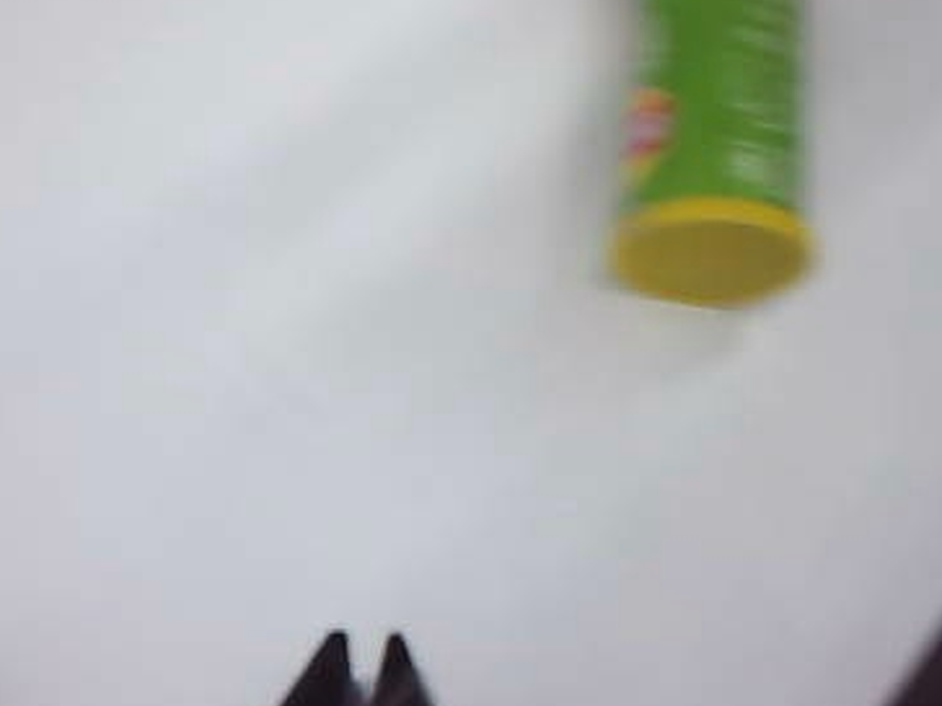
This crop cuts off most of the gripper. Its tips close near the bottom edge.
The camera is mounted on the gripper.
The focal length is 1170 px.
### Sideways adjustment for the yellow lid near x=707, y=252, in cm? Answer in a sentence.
The lateral move that lines the hand up with the yellow lid near x=707, y=252 is 8.4 centimetres to the right.

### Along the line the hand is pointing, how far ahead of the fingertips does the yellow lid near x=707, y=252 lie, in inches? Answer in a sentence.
The approach-axis offset between the TCP and the yellow lid near x=707, y=252 is 10.6 inches.

